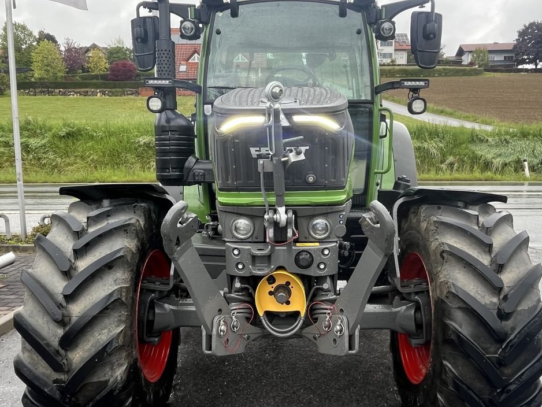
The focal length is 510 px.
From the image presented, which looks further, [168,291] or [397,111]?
[397,111]

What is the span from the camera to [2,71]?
5160cm

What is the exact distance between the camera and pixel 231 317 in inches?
97.9

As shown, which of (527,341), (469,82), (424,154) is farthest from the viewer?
(469,82)

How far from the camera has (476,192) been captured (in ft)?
8.83

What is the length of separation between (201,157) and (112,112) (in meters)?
31.3

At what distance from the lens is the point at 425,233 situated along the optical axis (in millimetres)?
2618

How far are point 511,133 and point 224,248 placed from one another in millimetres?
21156

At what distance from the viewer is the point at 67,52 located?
6799cm

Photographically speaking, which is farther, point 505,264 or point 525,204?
point 525,204

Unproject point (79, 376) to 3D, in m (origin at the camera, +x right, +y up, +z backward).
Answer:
(-0.84, -0.76, -2.24)

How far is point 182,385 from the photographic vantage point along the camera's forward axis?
331cm

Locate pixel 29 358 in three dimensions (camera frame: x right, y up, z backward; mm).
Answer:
(-1103, -707, -2353)

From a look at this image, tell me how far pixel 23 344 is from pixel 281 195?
137cm

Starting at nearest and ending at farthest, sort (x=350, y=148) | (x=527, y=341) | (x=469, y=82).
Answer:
1. (x=527, y=341)
2. (x=350, y=148)
3. (x=469, y=82)

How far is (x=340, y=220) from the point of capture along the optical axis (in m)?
2.59

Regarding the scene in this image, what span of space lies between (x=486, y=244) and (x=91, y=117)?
29.6m

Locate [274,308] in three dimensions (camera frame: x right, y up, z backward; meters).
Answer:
(0.02, -0.52, -2.49)

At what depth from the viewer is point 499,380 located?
217cm

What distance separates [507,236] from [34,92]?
51.0m

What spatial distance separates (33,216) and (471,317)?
9.88 m

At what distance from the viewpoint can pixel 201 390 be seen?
10.6 feet

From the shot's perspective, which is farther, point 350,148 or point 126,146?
point 126,146
